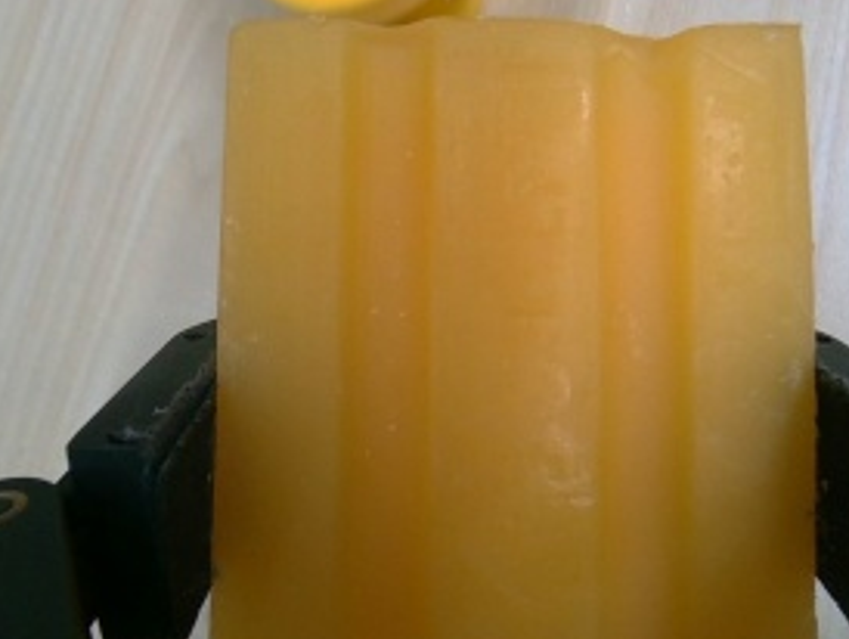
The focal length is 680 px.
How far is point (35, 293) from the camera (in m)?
0.199
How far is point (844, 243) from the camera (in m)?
0.170
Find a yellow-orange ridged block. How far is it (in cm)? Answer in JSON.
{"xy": [515, 476], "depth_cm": 7.1}
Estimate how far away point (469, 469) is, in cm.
7.2
